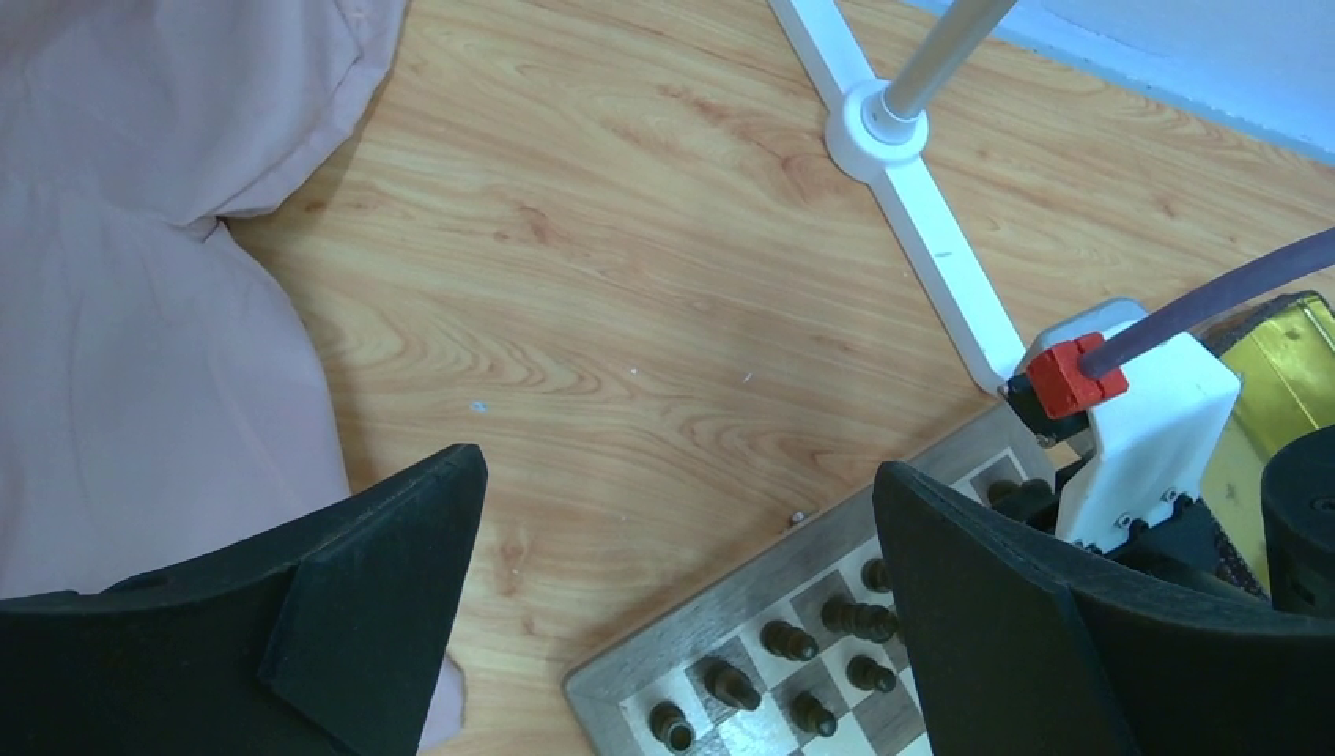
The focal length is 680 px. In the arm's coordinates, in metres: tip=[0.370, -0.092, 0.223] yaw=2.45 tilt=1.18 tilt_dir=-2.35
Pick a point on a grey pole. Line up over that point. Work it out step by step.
Grey pole: pixel (939, 66)
Spot straight below the gripper: (589, 535)
Offset right in the picture ≈ 0.158 m
Offset up in the picture ≈ 0.239 m
Picture right, in the arm's axes = (cos(yaw), sin(yaw)) = (cos(2.45), sin(2.45)) = (-0.770, 0.638)
Picture up, in the arm's axes = (-sin(yaw), cos(yaw)) = (-0.638, -0.770)
Move = offset right * picture right + offset up * picture up = 0.158 * (-0.770, 0.638) + 0.239 * (-0.638, -0.770) = (-0.274, -0.083) m
Goal = tip + move = (0.370, -0.092) + (-0.274, -0.083) = (0.096, -0.175) m
Length of the move = sqrt((-0.274)^2 + (-0.083)^2) = 0.286 m
Lined up before moving (within 0.02 m)? 0.286 >= 0.02, so no
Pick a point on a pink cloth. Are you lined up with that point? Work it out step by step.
Pink cloth: pixel (183, 103)
Spot straight below the gripper: (589, 535)
Offset right in the picture ≈ -0.206 m
Offset up in the picture ≈ 0.186 m
Picture right, in the arm's axes = (cos(yaw), sin(yaw)) = (cos(2.45), sin(2.45)) = (-0.770, 0.638)
Picture up, in the arm's axes = (-sin(yaw), cos(yaw)) = (-0.638, -0.770)
Move = offset right * picture right + offset up * picture up = -0.206 * (-0.770, 0.638) + 0.186 * (-0.638, -0.770) = (0.040, -0.275) m
Goal = tip + move = (0.370, -0.092) + (0.040, -0.275) = (0.410, -0.367) m
Length of the move = sqrt(0.040^2 + (-0.275)^2) = 0.278 m
Lined up (within 0.02 m)? 0.278 >= 0.02, so no
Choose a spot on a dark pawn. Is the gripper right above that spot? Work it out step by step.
Dark pawn: pixel (869, 676)
Spot straight below the gripper: (589, 535)
Offset right in the picture ≈ 0.133 m
Offset up in the picture ≈ -0.063 m
Picture right, in the arm's axes = (cos(yaw), sin(yaw)) = (cos(2.45), sin(2.45)) = (-0.770, 0.638)
Picture up, in the arm's axes = (-sin(yaw), cos(yaw)) = (-0.638, -0.770)
Move = offset right * picture right + offset up * picture up = 0.133 * (-0.770, 0.638) + (-0.063) * (-0.638, -0.770) = (-0.062, 0.133) m
Goal = tip + move = (0.370, -0.092) + (-0.062, 0.133) = (0.308, 0.041) m
Length of the move = sqrt((-0.062)^2 + 0.133^2) = 0.147 m
Lined up (within 0.02 m)? 0.147 >= 0.02, so no
